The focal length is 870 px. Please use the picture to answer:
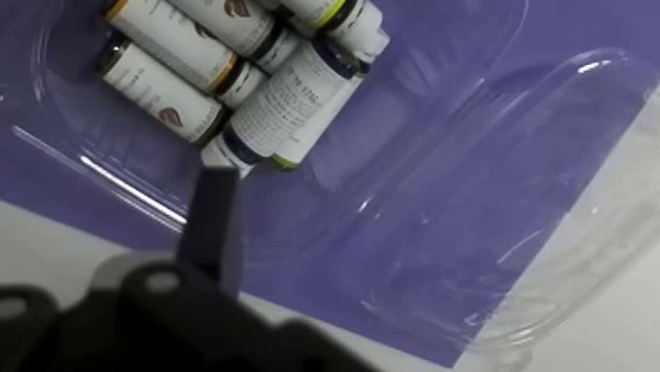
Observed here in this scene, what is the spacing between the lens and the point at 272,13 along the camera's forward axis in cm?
37.3

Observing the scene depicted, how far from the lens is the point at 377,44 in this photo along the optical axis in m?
0.38

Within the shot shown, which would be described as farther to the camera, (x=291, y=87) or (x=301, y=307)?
(x=301, y=307)

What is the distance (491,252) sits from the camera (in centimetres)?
46.8

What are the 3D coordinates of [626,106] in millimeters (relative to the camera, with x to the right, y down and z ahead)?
(146, -39, 428)

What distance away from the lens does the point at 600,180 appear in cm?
45.0

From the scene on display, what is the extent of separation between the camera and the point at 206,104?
0.39 metres

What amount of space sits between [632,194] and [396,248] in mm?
126

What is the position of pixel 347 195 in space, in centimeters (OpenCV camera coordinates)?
(0.9, 0.4, 44.2)

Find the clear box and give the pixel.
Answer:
(464,19)

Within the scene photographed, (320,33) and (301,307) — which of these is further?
(301,307)

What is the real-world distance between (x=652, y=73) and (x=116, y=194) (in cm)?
26.9

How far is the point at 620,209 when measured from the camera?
1.510ft

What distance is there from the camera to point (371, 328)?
0.49 metres

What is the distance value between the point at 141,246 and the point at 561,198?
0.22m

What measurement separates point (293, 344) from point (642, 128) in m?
0.38

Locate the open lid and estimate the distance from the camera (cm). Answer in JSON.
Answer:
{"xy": [641, 184], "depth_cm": 45.3}

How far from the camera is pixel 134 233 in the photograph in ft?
1.46
